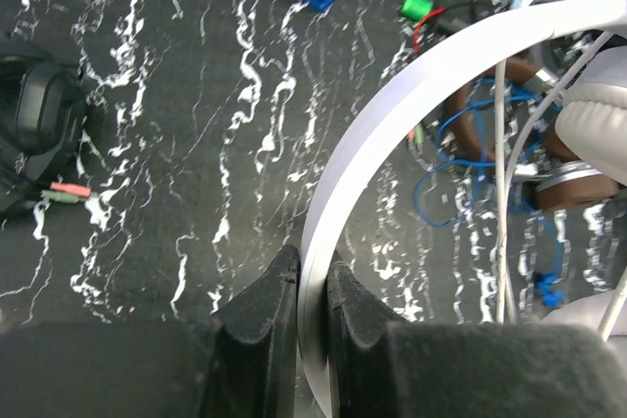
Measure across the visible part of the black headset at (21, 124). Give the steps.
Physical span: about 15.6 cm
Edge pixels: (21, 39), (21, 212)
Span in pixels = 212 - 39 = 173 px
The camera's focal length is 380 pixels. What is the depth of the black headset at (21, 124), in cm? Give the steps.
Depth = focal length * physical span / span in pixels = 380 * 15.6 / 173 = 34.3 cm
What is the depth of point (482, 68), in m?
0.089
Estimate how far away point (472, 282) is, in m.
0.455
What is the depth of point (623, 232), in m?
0.508
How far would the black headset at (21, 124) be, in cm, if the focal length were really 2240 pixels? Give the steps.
Depth = focal length * physical span / span in pixels = 2240 * 15.6 / 173 = 202.0 cm
